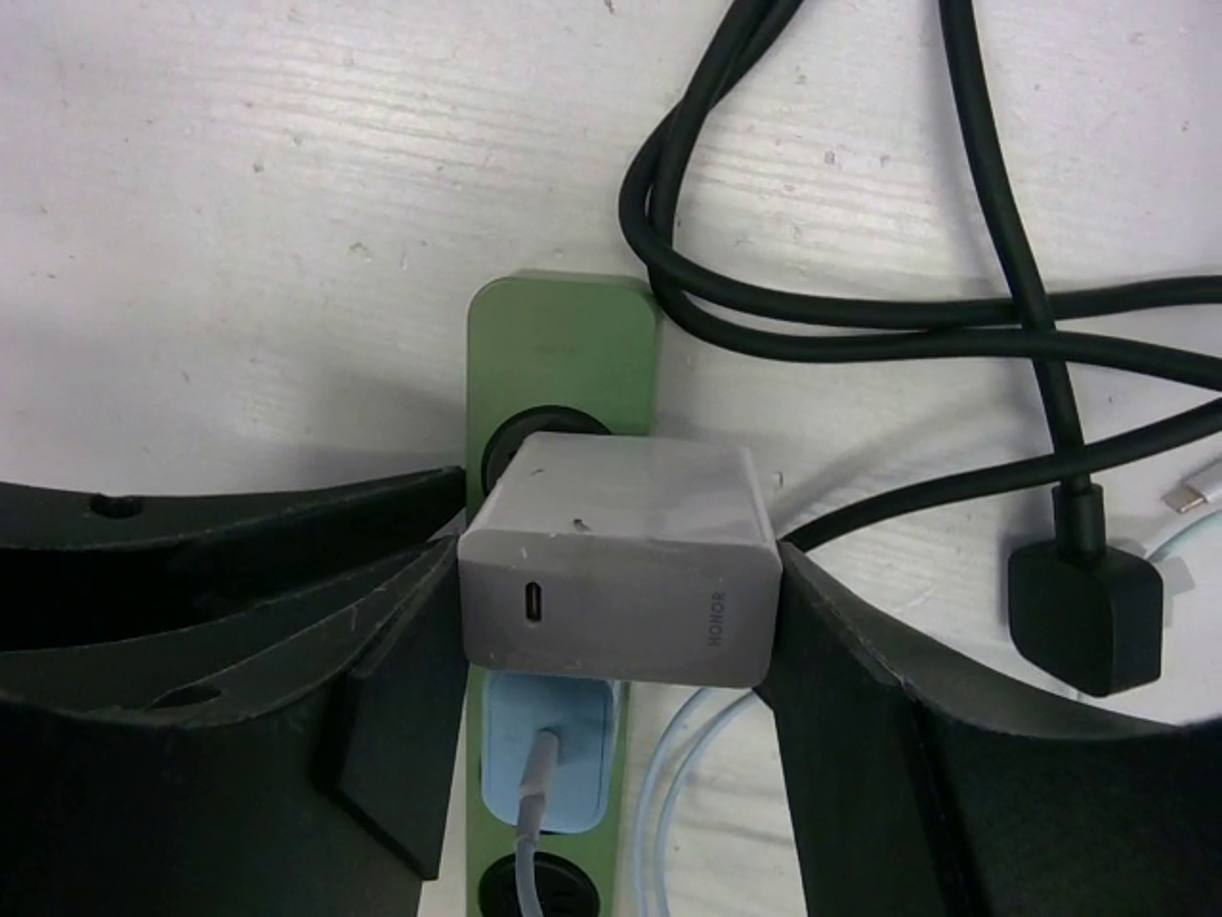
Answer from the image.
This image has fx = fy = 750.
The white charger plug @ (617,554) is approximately 5.4 centimetres in width.
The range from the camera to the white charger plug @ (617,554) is 12.5 centimetres.
